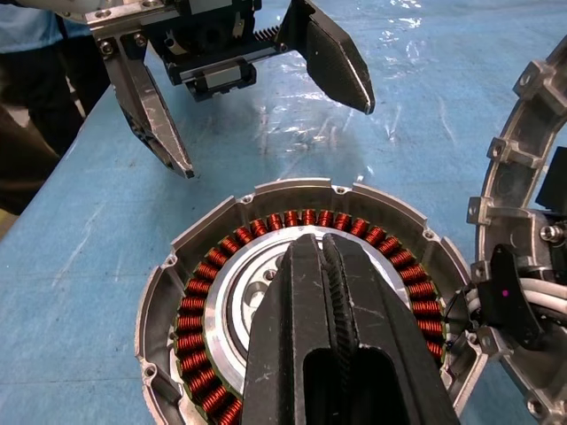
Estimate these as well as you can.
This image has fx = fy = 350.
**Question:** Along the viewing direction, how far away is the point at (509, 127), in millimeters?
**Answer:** 97

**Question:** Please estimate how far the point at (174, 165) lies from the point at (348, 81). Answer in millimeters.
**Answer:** 81

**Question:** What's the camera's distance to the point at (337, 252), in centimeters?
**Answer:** 8.5

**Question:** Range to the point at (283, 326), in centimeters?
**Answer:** 6.5

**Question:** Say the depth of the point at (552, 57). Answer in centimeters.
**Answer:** 8.6

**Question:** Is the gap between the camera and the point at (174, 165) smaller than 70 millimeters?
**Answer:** no

